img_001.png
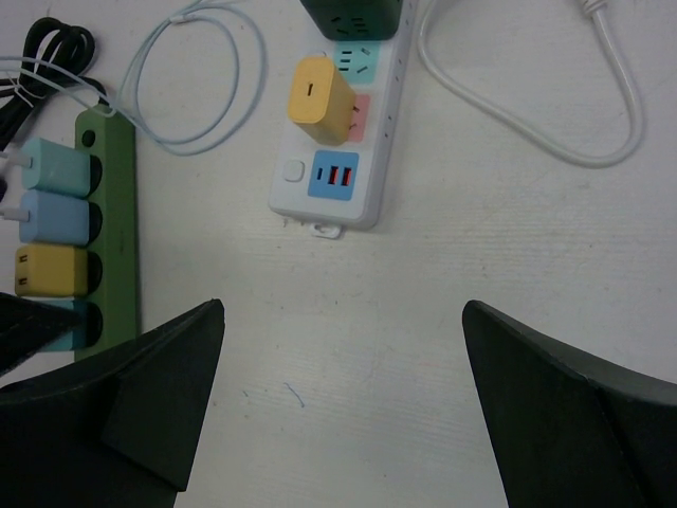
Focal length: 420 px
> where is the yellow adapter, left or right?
Left
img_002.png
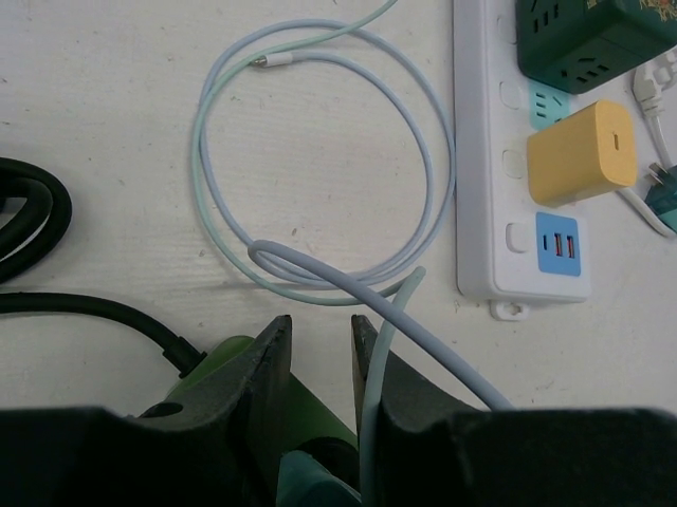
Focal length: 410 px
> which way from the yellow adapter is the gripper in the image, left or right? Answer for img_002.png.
Left
